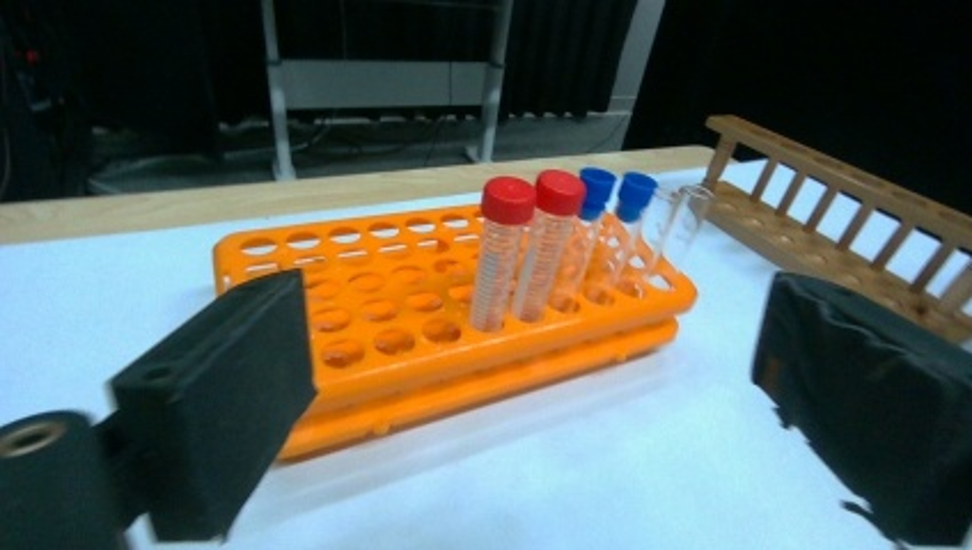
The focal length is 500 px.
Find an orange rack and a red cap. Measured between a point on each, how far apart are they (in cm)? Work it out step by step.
Orange rack: pixel (409, 367), depth: about 21.1 cm
Red cap: pixel (507, 191), depth: about 19.7 cm
Difference across the image: about 8.3 cm
Depth difference = 21.1 - 19.7 = 1.4 cm
Straight-line distance = sqrt(difference across the image^2 + depth difference^2) = sqrt(8.3^2 + 1.4^2) = 8.4 cm
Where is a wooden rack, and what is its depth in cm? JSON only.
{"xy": [787, 239], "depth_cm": 42.7}
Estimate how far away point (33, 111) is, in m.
1.25
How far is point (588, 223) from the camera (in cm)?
22.5
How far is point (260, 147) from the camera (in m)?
1.88
